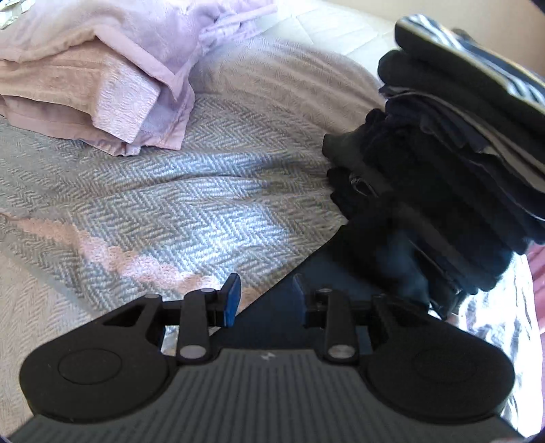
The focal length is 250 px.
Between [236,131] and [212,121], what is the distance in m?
0.037

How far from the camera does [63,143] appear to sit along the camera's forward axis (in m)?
0.240

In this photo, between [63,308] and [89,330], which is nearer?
[89,330]

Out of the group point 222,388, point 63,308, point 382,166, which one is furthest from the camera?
point 382,166

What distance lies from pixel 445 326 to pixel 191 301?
0.301 feet

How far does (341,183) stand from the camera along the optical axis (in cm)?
26.3

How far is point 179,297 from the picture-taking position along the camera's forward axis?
0.169m

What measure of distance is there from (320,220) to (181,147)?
0.167m

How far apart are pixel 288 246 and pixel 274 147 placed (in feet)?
0.399

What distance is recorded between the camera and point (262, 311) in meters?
0.167

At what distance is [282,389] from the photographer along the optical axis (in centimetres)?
4.8

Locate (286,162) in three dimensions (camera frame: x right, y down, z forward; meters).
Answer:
(0.019, -0.062, 0.274)

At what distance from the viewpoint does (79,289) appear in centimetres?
15.5

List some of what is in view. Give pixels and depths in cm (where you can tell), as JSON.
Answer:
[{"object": "grey herringbone bedspread", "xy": [191, 191], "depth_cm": 22.8}, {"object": "flat dark navy garment", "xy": [272, 312]}]

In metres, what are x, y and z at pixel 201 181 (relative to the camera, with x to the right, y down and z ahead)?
(-0.064, -0.036, 0.237)

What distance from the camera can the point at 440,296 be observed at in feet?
0.610

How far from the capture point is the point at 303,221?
23.6cm

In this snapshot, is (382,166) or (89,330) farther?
(382,166)
